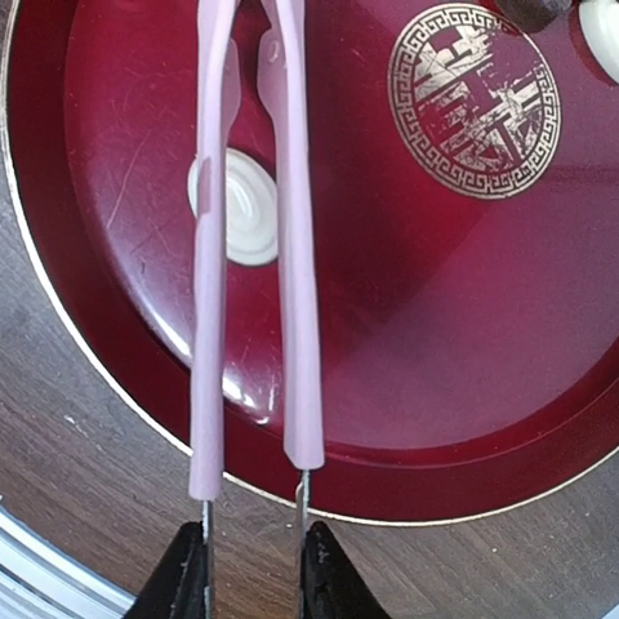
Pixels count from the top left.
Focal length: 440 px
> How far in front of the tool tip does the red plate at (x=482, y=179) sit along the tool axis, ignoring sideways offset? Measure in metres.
The red plate at (x=482, y=179): 0.07 metres.
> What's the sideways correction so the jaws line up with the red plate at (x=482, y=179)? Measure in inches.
Roughly 3 inches right for the red plate at (x=482, y=179).
